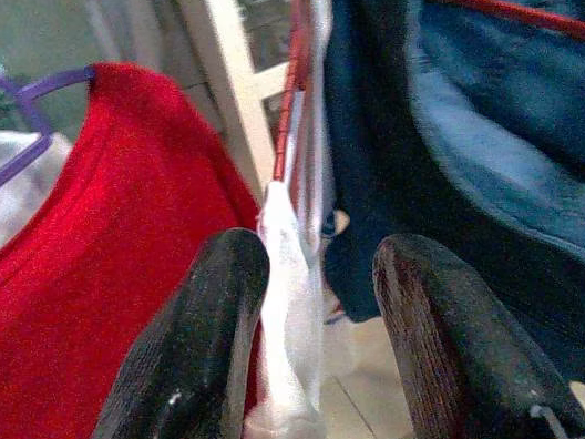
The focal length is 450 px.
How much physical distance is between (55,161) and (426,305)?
9.65 inches

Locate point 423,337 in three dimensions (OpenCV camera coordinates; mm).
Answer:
(21, 19, 73)

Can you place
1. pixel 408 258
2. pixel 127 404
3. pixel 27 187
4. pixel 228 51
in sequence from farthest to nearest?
pixel 228 51, pixel 27 187, pixel 408 258, pixel 127 404

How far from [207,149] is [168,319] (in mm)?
266

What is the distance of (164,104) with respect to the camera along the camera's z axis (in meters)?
0.29

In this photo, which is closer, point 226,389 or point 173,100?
point 226,389

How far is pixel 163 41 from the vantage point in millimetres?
1039

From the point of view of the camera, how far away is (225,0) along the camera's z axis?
84.3cm

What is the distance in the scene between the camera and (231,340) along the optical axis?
0.07 metres

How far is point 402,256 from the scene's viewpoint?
87mm

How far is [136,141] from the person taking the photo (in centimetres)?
28.2

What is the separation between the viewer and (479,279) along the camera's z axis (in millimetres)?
76

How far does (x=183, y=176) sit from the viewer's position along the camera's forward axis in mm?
310

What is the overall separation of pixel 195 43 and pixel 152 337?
105.4cm

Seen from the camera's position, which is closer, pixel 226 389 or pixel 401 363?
pixel 226 389

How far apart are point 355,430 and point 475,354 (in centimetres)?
86.5

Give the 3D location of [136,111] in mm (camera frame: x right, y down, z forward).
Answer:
(-101, -70, 284)
